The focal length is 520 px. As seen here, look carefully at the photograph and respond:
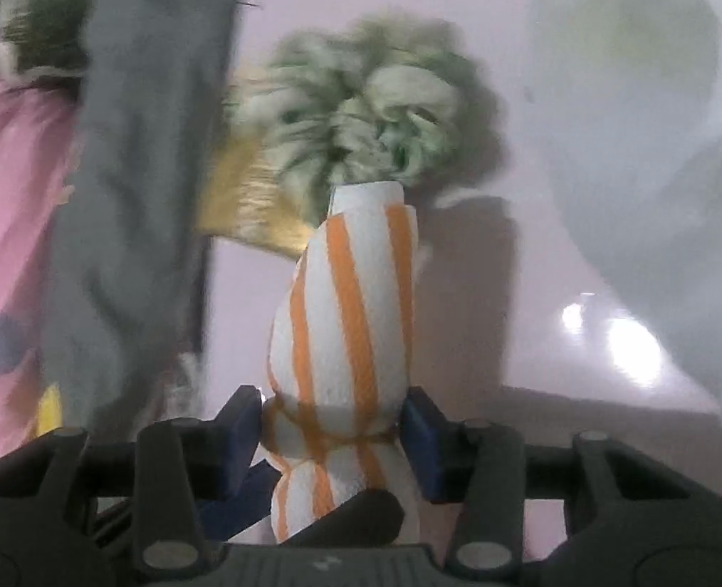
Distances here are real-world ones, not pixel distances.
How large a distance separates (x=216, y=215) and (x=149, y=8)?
0.573 ft

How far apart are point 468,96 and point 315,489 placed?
5.77 inches

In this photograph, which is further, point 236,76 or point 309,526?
point 236,76

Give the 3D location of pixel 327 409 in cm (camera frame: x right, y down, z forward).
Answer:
(-0.8, 2.7, 12.2)

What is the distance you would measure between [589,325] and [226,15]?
267mm

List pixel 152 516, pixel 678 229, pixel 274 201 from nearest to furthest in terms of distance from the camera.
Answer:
pixel 152 516 < pixel 678 229 < pixel 274 201

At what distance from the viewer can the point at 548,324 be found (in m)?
0.16

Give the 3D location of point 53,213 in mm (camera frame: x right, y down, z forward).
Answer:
(-248, -63, 373)

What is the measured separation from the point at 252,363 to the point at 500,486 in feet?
0.66

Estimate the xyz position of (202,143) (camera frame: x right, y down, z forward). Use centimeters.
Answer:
(-9.0, -8.6, 28.6)

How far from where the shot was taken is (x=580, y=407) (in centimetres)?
15.4

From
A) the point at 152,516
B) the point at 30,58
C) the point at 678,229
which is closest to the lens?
the point at 152,516

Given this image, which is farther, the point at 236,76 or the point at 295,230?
the point at 236,76

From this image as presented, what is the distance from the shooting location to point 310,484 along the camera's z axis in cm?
12.4

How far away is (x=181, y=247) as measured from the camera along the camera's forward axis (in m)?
0.28

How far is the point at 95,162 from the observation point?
0.30 m

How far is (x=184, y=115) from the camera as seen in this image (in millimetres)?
284

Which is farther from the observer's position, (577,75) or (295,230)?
(295,230)

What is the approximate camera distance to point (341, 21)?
23.2 centimetres

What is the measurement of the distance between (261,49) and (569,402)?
23.6cm

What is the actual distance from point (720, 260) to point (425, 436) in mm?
67

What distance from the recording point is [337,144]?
17.2 centimetres

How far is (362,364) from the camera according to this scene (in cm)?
12.1
